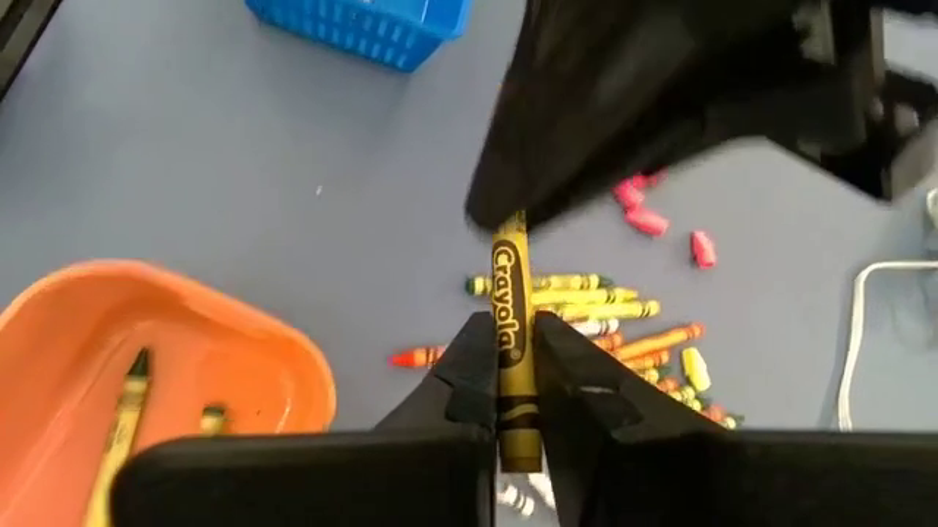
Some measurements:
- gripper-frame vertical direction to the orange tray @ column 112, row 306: down
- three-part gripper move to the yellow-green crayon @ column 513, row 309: 0.1 in left; 0.4 in up; 0.1 in back
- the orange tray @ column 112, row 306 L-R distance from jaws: 5.9 in left
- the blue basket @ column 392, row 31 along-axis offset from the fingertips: 6.1 in
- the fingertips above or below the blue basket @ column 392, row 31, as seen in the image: below
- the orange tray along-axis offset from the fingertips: 2.8 in
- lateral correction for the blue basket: left
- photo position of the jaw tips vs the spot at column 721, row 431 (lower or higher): higher
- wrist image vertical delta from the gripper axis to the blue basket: 3.1 in up
